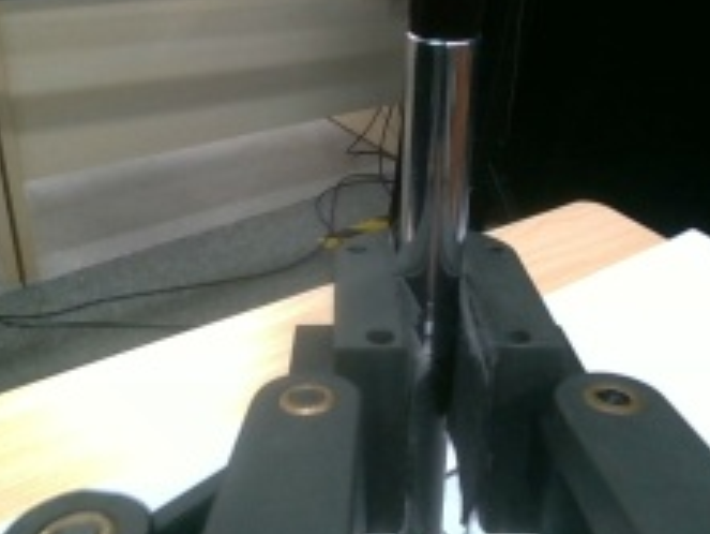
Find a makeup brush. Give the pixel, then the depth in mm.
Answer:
(438,101), 79 mm

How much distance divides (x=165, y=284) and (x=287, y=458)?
1.58 metres

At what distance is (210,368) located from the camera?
0.42 m

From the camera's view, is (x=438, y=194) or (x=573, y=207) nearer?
(x=438, y=194)

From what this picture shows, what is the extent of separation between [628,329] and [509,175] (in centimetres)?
110.3

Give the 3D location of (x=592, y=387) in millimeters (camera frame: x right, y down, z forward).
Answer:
(25, 13, 73)

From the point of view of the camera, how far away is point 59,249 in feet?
5.20

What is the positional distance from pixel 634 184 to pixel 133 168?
1.22m

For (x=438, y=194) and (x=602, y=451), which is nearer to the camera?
(x=602, y=451)

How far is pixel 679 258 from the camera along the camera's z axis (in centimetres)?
55.0

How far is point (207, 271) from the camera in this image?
1646 millimetres

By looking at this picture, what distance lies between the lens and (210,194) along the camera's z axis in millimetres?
1849

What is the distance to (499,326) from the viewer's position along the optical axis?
0.08 metres

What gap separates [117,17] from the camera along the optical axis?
1305 millimetres

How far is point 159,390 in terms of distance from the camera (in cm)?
40.2

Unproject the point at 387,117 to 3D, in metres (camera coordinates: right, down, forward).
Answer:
(0.097, -0.451, 2.089)
